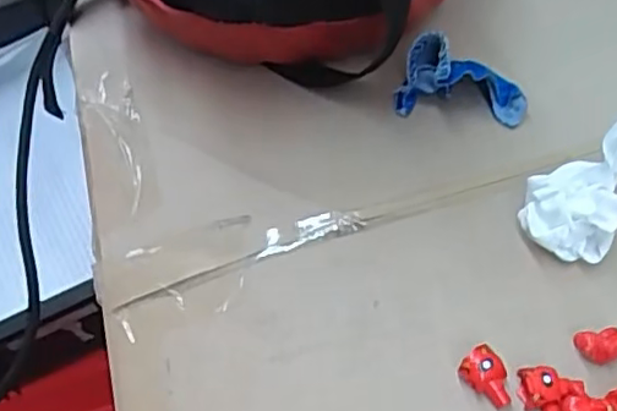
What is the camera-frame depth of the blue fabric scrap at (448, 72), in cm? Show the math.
Edges: (395, 91), (527, 106)
Actual size across the line of sight ≈ 7.3 cm
Size in the image = √((527 − 395)² + (106 − 91)²) = 133 px
Focal length ≈ 710 px
Distance from the camera = focal length × actual size / size in the image = 710 × 7.3 / 133 = 39.0 cm
